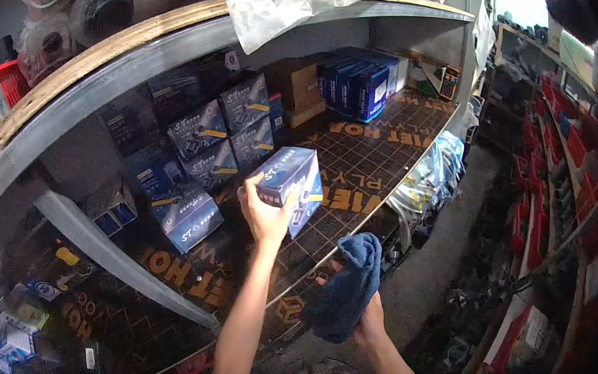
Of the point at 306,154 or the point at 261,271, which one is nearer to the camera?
the point at 261,271

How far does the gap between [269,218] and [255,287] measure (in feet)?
0.362

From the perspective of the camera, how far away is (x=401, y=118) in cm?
73.9

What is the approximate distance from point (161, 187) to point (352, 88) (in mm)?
633

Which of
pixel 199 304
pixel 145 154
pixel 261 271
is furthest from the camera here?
pixel 145 154

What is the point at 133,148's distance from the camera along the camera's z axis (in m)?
0.435

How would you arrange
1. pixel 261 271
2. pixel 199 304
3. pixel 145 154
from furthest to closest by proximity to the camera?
pixel 145 154
pixel 199 304
pixel 261 271

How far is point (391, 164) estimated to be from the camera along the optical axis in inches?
23.14

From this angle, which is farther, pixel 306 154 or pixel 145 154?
pixel 145 154

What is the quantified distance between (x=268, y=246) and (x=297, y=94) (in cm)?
52.3

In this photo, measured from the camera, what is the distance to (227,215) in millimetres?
527

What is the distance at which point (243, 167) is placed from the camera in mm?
604

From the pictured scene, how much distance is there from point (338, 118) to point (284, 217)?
20.77 inches

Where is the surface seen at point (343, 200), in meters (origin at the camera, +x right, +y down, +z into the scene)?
(0.101, 0.031, 0.522)

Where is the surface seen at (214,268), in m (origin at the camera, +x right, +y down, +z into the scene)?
(-0.167, 0.165, 0.423)

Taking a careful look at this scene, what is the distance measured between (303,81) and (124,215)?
0.678 meters

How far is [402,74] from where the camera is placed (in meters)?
0.859

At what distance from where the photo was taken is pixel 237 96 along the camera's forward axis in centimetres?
47.2

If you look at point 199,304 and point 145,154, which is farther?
point 145,154

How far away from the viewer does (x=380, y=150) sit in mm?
633

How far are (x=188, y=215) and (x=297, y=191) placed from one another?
219 millimetres

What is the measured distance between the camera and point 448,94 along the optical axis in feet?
2.612

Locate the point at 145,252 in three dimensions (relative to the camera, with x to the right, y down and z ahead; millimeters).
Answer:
(-362, 162, 448)
